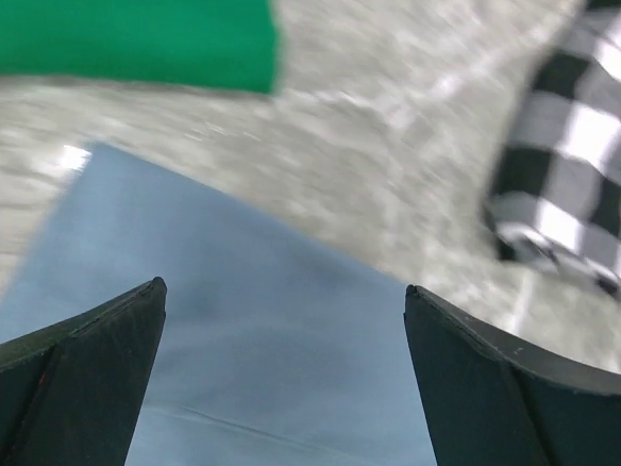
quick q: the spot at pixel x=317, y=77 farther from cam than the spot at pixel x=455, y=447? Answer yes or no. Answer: Yes.
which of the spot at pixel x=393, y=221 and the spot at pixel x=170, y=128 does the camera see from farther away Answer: The spot at pixel x=393, y=221.
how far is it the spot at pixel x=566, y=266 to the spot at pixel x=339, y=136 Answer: About 18.2 centimeters.
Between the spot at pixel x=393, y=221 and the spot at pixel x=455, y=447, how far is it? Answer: About 19.0 centimeters.
